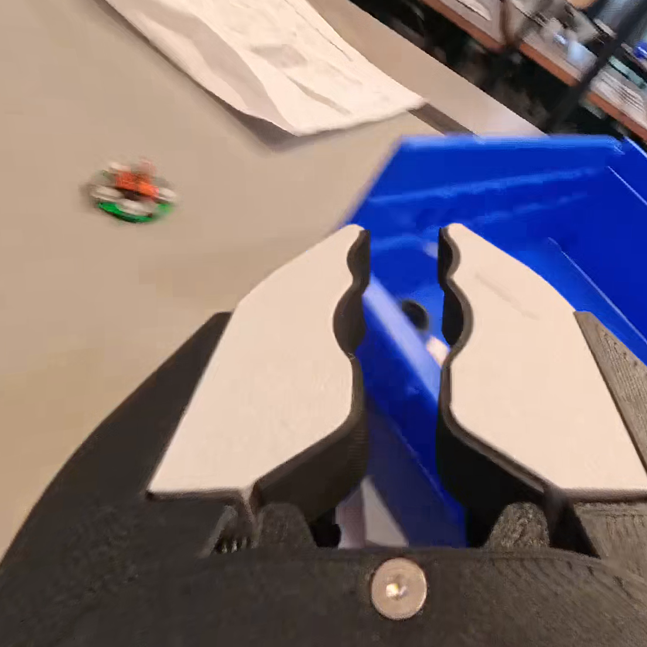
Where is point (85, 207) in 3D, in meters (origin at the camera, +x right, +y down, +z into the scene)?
(-0.099, -0.052, 0.221)

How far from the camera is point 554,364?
78 mm

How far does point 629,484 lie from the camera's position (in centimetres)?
6.1

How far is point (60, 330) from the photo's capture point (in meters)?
0.189

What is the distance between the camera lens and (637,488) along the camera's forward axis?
6.0 centimetres

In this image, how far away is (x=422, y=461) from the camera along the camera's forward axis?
17.9cm

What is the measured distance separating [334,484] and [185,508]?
21mm

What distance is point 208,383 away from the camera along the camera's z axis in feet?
0.281

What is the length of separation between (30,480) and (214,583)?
0.127m

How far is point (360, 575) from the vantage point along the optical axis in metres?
0.055

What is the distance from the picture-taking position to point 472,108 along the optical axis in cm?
49.0

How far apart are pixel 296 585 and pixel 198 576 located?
11 mm

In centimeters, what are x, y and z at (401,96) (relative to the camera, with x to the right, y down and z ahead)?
(7.5, -21.2, 40.9)

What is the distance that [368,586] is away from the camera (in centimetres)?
5.4

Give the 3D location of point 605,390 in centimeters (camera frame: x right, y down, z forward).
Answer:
(4.7, 1.1, 7.2)

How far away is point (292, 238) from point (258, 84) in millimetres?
103

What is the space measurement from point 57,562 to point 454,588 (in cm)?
4.7
